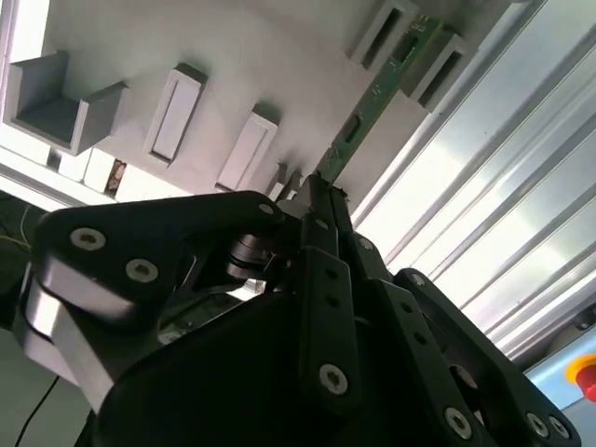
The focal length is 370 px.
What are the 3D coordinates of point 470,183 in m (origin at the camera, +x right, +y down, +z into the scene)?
(0.116, -0.024, 0.244)

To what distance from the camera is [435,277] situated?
11.29 inches

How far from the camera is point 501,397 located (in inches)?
3.47

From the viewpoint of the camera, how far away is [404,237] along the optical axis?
0.882 ft

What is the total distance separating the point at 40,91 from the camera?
0.196 m

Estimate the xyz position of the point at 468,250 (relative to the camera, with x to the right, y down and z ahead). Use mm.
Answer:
(127, 22, 271)

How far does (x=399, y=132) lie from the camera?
221 mm

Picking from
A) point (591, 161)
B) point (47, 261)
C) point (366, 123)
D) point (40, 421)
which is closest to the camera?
point (47, 261)

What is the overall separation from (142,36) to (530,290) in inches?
12.69

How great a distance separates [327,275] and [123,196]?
21.2cm

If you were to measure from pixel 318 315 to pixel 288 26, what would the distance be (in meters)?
0.167

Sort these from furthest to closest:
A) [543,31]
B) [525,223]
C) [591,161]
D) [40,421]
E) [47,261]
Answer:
1. [40,421]
2. [525,223]
3. [591,161]
4. [543,31]
5. [47,261]

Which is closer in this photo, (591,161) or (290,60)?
(290,60)

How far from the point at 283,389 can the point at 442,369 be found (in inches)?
1.43

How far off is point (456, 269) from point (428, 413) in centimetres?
23.7

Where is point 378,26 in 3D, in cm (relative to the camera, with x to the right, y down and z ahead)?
(3.8, -9.1, 17.2)

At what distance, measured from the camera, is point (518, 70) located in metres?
0.206

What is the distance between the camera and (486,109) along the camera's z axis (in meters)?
0.218

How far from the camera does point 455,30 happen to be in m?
0.190

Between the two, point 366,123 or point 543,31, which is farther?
point 543,31

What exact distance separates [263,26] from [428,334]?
0.569ft

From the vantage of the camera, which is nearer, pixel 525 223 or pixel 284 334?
pixel 284 334

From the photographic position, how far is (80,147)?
195mm
